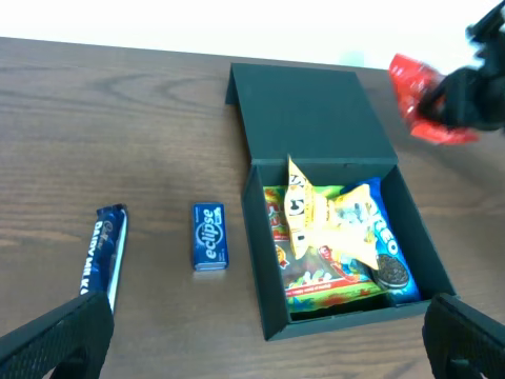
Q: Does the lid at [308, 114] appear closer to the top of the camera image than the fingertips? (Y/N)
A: Y
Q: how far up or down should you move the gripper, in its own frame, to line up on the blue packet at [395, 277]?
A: down: 195 mm
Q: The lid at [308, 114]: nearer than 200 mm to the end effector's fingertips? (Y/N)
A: N
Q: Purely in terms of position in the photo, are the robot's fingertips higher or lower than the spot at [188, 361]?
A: higher
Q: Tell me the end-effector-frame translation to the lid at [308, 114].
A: right: 57 mm, down: 39 mm and forward: 386 mm
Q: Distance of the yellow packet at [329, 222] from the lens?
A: 402 mm
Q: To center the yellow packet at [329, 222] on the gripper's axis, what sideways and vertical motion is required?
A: right: 75 mm and down: 139 mm
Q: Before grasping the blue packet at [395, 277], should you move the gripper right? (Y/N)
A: Y
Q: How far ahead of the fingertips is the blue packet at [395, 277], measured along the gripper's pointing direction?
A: 243 mm
